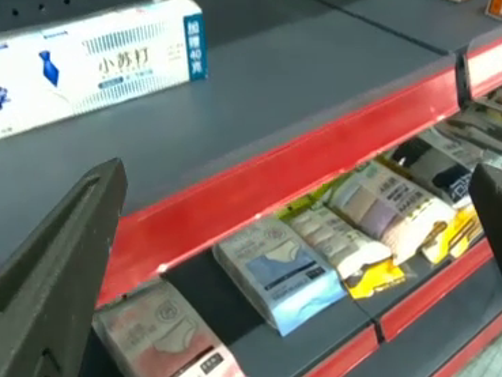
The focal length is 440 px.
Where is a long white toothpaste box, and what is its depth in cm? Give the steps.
Location: (36, 82)
Endpoints: (12, 33), (31, 127)
Apparent size = √((31 − 12)² + (127 − 33)²) = 96 px
True size ≈ 6.3 cm
Depth = focal length × true size ÷ apparent size = 440 × 6.3 ÷ 96 = 28.9 cm
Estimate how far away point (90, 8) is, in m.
0.480
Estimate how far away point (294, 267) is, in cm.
69.1
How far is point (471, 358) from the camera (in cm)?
116.3
